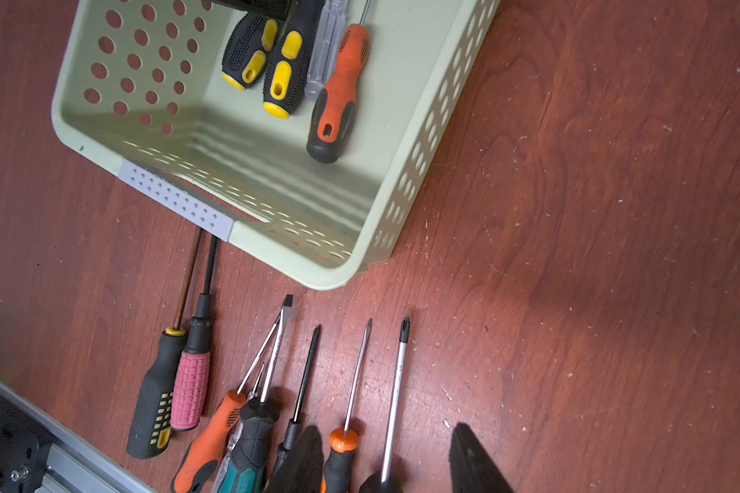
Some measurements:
**Question:** distance left right from fingers to the pale green bin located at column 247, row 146, in cm?
**Answer:** Around 11.4 centimetres left.

**Question:** distance left right from fingers to the teal-handled screwdriver located at column 259, row 415, in cm?
**Answer:** Around 9.5 centimetres left.

**Question:** distance left right from fingers to the orange screwdriver located at column 337, row 99, in cm?
**Answer:** Around 3.8 centimetres left.

**Question:** How far is the teal-handled screwdriver located at column 259, row 415 in front of your fingers, counting only the gripper's forward direction, in cm?
**Answer:** The teal-handled screwdriver located at column 259, row 415 is 9.2 centimetres ahead.

**Question:** To have my jaws aim straight at the pale green bin, which way in my camera view: up or down?
**Answer:** Up from the camera's view.

